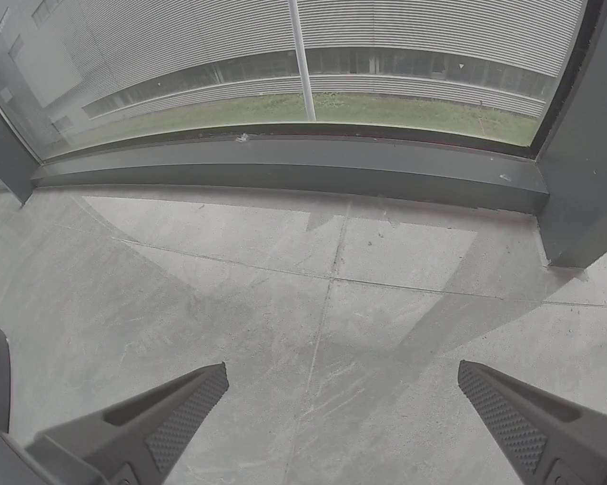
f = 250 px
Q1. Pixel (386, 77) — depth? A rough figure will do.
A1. 26 cm

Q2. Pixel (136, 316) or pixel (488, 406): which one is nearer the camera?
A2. pixel (488, 406)

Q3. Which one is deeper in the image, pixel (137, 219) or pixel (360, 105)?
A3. pixel (137, 219)

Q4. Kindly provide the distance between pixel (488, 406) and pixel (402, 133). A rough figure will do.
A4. 33 cm

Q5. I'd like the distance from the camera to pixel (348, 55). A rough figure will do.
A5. 25 cm

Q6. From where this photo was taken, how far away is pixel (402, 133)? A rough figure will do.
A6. 31 cm

